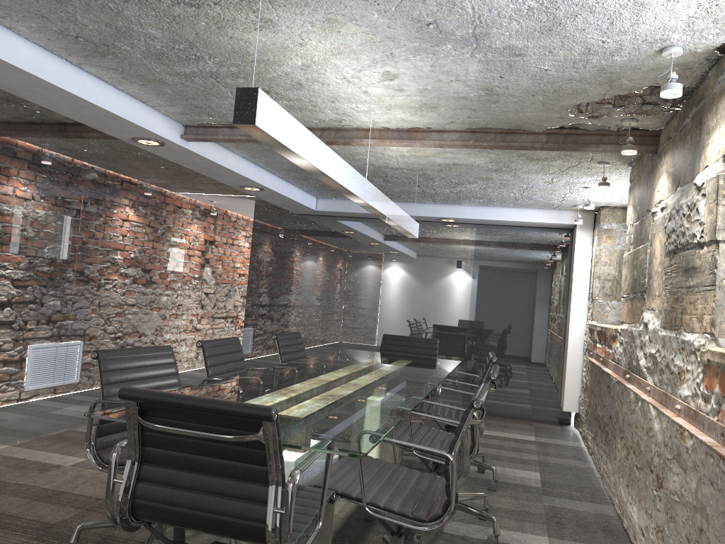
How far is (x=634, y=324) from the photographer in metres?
3.63

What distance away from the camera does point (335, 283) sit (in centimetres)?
712

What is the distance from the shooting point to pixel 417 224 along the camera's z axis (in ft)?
15.9

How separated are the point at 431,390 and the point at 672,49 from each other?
1.80m

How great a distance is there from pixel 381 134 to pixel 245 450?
247 cm

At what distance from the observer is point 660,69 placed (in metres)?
2.51

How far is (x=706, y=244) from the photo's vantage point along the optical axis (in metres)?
2.32

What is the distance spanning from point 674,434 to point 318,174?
1.76 metres

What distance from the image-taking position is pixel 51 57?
293 cm

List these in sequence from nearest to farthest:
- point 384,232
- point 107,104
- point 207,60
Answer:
point 207,60 < point 107,104 < point 384,232

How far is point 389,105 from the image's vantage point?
10.8 feet

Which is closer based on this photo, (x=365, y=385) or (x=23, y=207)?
(x=365, y=385)

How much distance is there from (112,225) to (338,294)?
2849mm

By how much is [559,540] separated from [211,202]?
4582 millimetres

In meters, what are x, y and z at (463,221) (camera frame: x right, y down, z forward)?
(1.07, -0.54, 6.64)

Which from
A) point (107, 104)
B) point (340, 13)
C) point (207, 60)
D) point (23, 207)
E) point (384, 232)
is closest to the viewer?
point (340, 13)

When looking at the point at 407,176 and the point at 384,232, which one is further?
the point at 384,232

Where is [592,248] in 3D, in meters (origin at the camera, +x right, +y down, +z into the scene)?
(2.22, -0.23, 6.06)

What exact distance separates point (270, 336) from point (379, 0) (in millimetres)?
5527

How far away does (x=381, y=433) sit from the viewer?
202 centimetres

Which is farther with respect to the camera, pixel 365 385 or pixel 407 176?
pixel 407 176

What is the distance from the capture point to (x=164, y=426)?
1.72 meters

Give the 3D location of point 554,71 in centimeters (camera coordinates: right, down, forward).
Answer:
(80, -84, 264)
